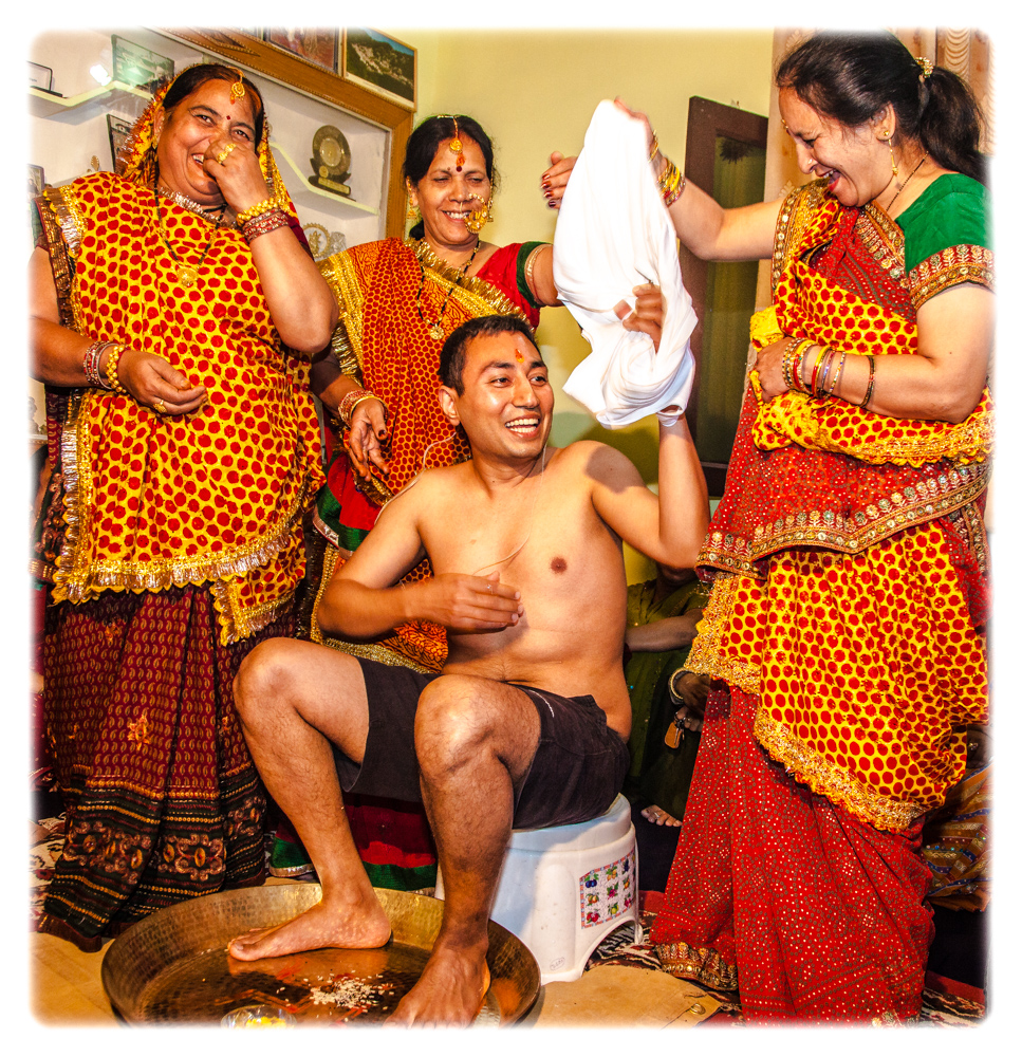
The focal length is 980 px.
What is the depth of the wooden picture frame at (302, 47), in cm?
375.4
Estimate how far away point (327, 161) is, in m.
3.961
